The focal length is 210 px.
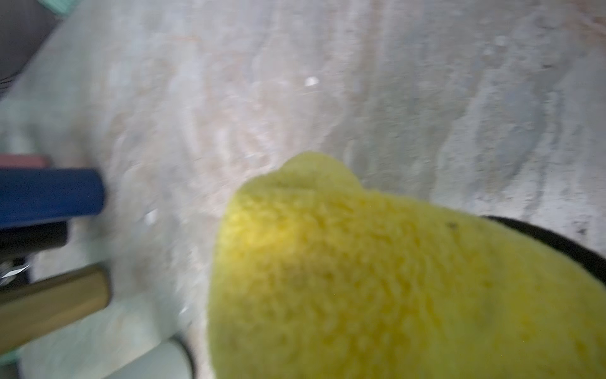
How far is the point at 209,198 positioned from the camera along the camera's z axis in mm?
219

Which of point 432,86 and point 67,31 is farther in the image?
point 67,31

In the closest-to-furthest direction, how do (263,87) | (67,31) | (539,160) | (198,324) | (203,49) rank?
(539,160), (263,87), (203,49), (198,324), (67,31)

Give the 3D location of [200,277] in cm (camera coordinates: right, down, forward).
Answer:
(-11.7, 9.1, 22.9)

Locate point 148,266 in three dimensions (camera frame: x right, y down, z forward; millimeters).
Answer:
(-198, 91, 262)

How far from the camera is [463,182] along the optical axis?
0.449 ft

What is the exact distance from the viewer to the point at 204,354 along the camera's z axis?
0.23 meters

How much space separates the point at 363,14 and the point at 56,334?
62.3cm

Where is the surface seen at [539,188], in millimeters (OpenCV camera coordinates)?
(134, 1, 123)

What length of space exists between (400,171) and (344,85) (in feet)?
0.24

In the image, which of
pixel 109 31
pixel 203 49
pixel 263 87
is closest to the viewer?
pixel 263 87

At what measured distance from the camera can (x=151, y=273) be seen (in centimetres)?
26.1

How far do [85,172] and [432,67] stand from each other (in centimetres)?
42.2

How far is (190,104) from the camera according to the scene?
8.74 inches

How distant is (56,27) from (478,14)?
0.53 metres

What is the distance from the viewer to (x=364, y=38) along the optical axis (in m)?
0.15

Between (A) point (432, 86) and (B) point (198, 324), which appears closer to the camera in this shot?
(A) point (432, 86)

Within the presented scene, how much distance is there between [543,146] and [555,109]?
0.063ft

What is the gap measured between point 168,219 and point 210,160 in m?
0.09

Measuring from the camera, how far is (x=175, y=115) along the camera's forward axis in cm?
23.1

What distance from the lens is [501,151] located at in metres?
0.13

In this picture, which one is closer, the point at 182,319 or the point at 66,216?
the point at 182,319

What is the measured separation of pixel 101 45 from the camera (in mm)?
276
